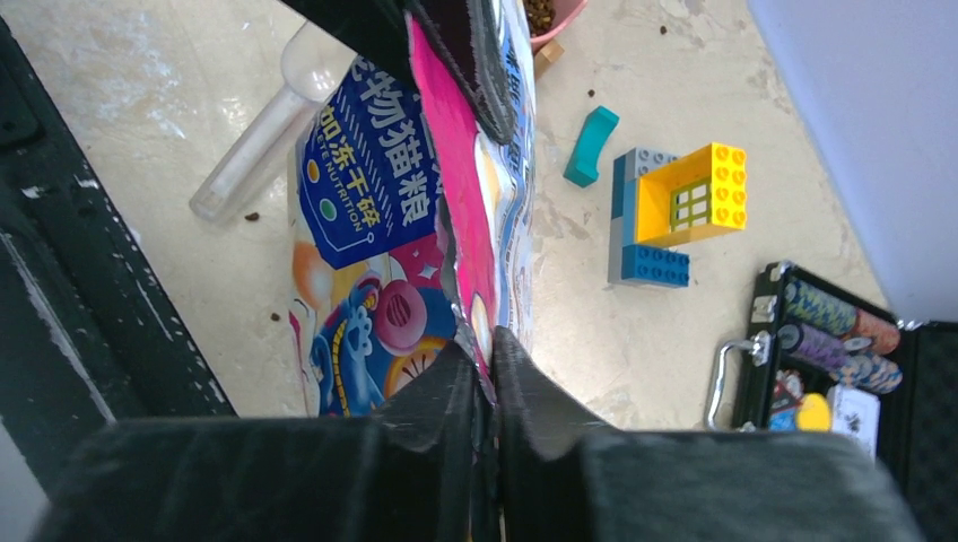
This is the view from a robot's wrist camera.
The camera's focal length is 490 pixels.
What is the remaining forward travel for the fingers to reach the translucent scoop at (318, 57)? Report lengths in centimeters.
Approx. 32 centimeters.
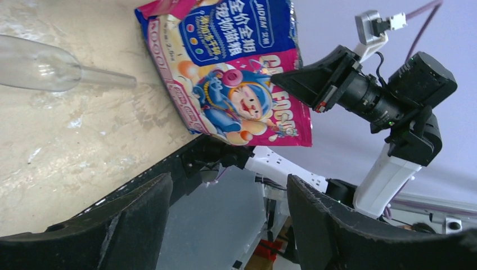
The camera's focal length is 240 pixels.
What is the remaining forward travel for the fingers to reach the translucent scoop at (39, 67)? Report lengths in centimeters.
Approx. 22 centimeters.
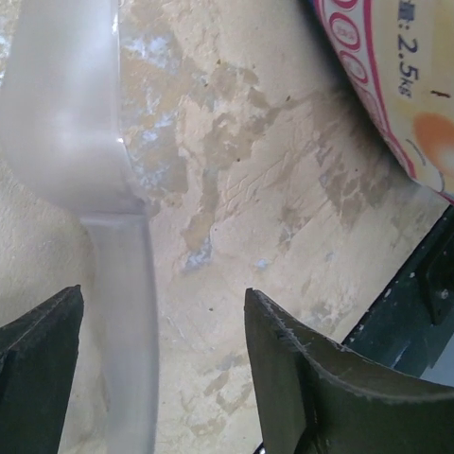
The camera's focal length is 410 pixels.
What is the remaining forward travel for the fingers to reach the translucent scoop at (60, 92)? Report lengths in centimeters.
Approx. 7 centimeters.
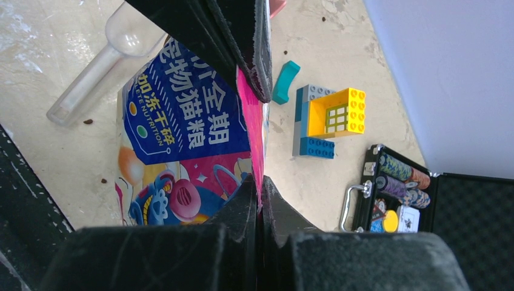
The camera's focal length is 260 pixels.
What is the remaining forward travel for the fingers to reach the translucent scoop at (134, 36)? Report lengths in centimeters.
Approx. 28 centimeters.
